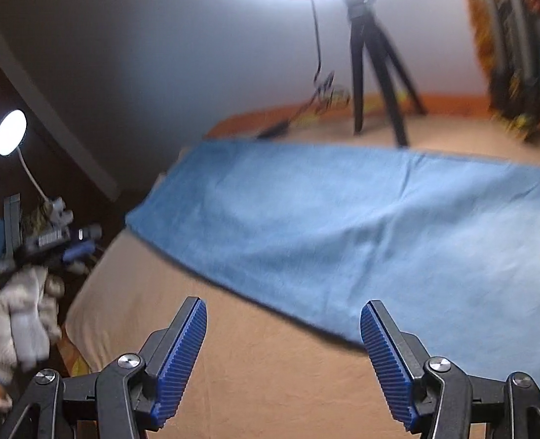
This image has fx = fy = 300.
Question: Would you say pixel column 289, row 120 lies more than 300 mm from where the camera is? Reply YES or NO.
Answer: YES

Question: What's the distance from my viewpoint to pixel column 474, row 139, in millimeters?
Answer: 314 mm

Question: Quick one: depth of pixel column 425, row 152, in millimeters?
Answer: 331 mm

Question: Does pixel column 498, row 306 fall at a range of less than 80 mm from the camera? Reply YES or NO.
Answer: NO

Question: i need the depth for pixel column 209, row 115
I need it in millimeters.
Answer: 793 mm

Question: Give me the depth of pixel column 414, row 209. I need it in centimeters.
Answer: 27 cm

